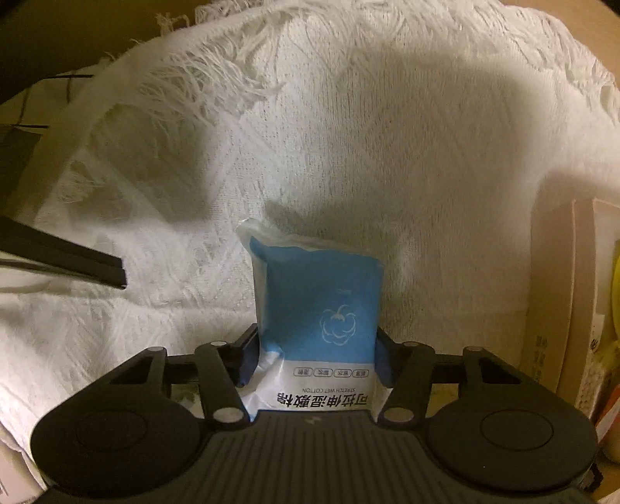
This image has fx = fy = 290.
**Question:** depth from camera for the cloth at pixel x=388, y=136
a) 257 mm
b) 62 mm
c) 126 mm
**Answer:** c)

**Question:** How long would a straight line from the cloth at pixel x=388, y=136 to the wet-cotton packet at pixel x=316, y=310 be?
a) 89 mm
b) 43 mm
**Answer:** a)

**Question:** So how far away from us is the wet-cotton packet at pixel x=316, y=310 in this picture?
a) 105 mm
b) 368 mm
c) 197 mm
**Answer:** a)

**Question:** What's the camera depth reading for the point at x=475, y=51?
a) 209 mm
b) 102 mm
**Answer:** b)

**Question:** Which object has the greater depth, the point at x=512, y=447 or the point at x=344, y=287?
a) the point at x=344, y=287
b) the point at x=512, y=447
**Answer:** a)

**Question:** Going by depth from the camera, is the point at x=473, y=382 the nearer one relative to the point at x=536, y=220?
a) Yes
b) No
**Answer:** a)

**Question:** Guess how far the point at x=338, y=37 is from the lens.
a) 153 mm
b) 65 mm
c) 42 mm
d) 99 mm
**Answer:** d)

